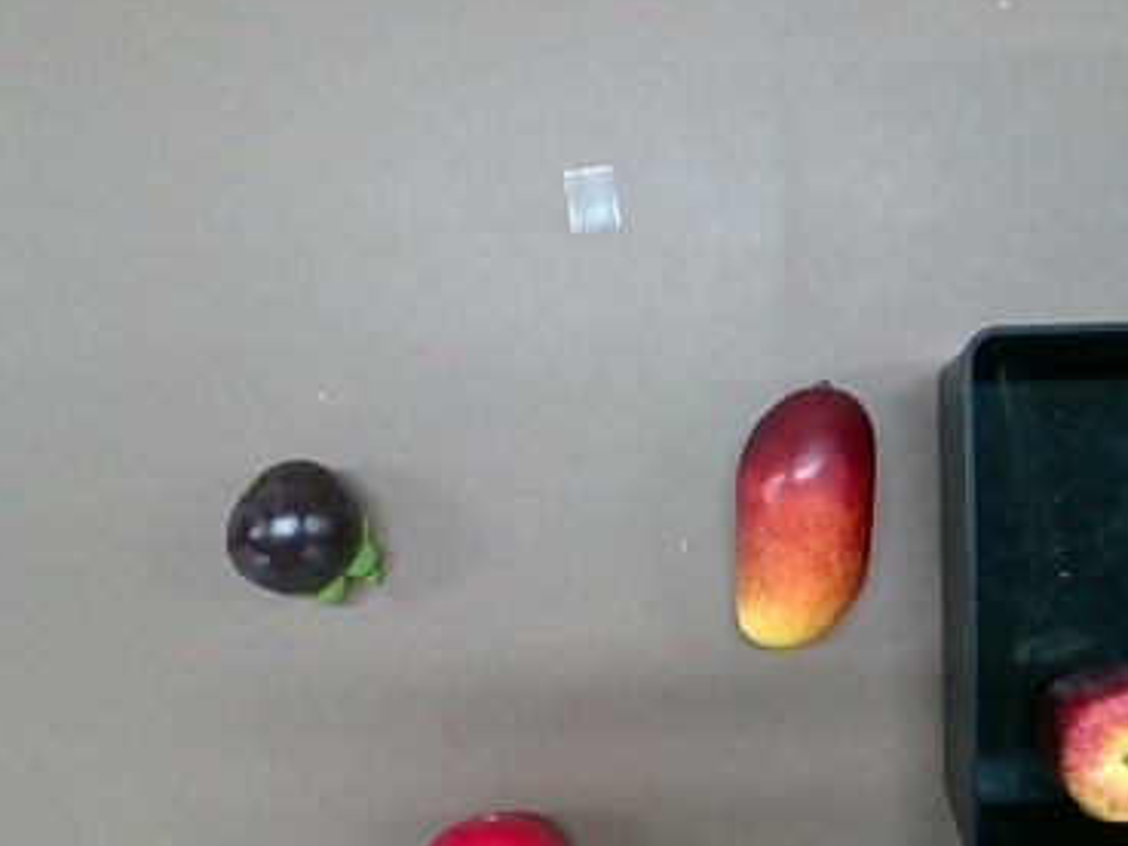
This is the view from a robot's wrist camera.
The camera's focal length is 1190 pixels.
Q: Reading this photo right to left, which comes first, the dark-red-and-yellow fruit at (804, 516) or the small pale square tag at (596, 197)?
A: the dark-red-and-yellow fruit
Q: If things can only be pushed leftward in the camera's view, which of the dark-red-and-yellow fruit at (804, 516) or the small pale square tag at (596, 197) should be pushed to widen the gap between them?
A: the small pale square tag
